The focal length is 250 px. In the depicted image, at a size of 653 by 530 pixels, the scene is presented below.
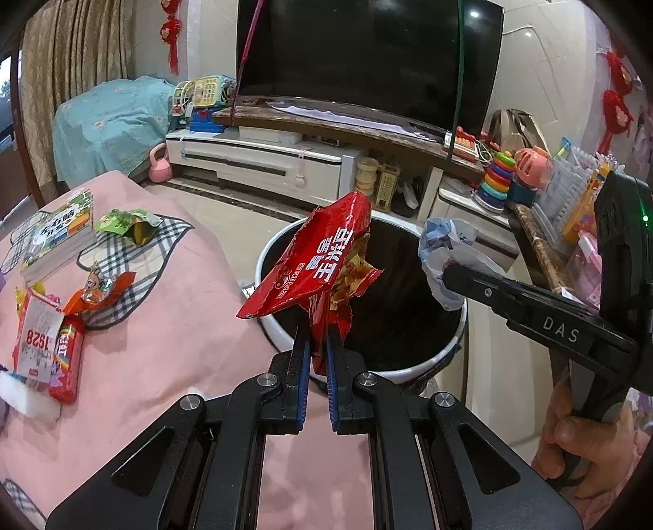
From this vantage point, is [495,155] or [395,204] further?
[395,204]

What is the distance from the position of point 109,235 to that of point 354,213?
363mm

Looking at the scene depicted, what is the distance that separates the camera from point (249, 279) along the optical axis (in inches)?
35.37

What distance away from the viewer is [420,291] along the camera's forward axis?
285mm

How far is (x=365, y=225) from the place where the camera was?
117 millimetres

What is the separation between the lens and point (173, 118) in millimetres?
1219

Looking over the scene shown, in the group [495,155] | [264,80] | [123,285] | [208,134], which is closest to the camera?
[123,285]

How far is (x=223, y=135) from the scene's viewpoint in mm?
1131

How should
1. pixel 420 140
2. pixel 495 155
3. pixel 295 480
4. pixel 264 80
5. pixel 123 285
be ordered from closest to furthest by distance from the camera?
pixel 295 480, pixel 123 285, pixel 495 155, pixel 420 140, pixel 264 80

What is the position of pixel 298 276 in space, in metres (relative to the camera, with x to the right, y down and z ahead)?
(-0.006, 0.003, 0.101)

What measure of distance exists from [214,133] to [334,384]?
1438mm

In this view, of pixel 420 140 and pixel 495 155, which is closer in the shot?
pixel 495 155

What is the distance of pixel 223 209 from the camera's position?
119.5cm

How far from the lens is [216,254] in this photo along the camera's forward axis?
11.26 inches

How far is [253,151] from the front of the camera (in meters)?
1.070

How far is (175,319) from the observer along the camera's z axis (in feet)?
0.678

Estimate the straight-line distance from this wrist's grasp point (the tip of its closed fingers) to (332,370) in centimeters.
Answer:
4.7

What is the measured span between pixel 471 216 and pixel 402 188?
0.389 meters

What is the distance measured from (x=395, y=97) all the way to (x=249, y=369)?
1.106 meters

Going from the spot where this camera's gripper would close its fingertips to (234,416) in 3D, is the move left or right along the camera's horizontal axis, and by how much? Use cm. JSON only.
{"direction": "left", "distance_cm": 2.2}

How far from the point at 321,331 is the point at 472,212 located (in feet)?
3.117

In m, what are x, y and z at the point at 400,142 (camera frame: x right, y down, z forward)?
(0.317, -0.467, 0.815)

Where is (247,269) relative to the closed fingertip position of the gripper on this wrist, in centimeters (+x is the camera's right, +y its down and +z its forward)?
(-25.2, -3.0, 79.8)

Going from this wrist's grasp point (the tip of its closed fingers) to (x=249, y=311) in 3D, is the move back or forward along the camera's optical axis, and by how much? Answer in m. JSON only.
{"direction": "back", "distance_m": 0.028}

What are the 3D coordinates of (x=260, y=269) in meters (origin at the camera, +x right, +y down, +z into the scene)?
(-0.047, 0.001, 0.218)

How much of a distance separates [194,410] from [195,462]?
0.018m

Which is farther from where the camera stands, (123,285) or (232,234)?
(232,234)
